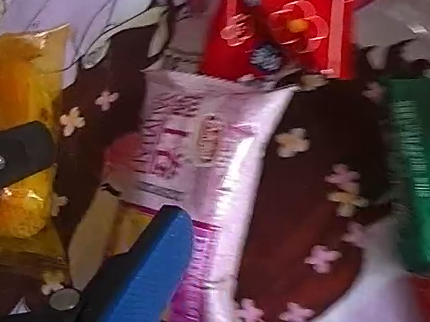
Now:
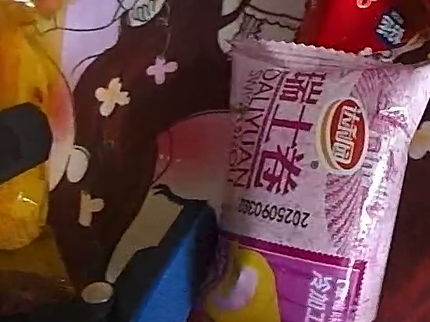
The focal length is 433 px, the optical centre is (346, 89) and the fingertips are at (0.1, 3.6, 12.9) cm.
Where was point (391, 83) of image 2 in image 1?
[246, 103]
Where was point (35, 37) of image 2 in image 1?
[40, 69]
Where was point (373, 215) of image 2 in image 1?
[225, 195]
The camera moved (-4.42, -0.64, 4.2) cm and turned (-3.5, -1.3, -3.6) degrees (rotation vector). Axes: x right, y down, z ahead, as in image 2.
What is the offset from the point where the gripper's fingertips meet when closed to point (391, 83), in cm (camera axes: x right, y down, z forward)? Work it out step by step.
Match in image 1: (246, 103)
Lens distortion: small
Corrected for the turn = (246, 103) rotated by (3.5, 1.3, 3.6) degrees = (256, 71)
Parallax in x = 256 - 391 = -135 px
Pixels from centre = 256 - 346 = -90 px
Depth = (focal length * move right - pixels from centre * move ahead) / parallax = (433 * (-4.42) - (-90) * 4.2) / (-135) = (-1913.86 - (-378)) / (-135) = -1535.86 / (-135) = 11.4 cm
Right of the camera = (x - centre x) * depth / focal length = (391 - 346) * 11.4 / 433 = 1.2 cm
Down from the camera = (y - centre y) * depth / focal length = (83 - 89) * 11.4 / 433 = -0.2 cm
From the fingertips = (right, down, depth) - fingertips = (1.2, -0.2, 11.4) - (0.1, 3.6, 12.9) = (1.1, -3.8, -1.5) cm
If I closed now, would that point be between the fingertips? no
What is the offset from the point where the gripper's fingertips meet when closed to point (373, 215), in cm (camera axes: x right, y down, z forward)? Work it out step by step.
Match in image 1: (225, 195)
Lens distortion: small
Corrected for the turn = (225, 195) rotated by (3.5, 1.3, 3.6) degrees = (231, 159)
Parallax in x = 231 - 373 = -142 px
Pixels from centre = 231 - 346 = -115 px
Depth = (focal length * move right - pixels from centre * move ahead) / parallax = (433 * (-4.42) - (-115) * 4.2) / (-142) = (-1913.86 - (-483)) / (-142) = -1430.86 / (-142) = 10.1 cm
Right of the camera = (x - centre x) * depth / focal length = (373 - 346) * 10.1 / 433 = 0.6 cm
Down from the camera = (y - centre y) * depth / focal length = (215 - 89) * 10.1 / 433 = 2.9 cm
From the fingertips = (right, down, depth) - fingertips = (0.6, 2.9, 10.1) - (0.1, 3.6, 12.9) = (0.5, -0.7, -2.8) cm
If I closed now, would that point be between the fingertips? maybe
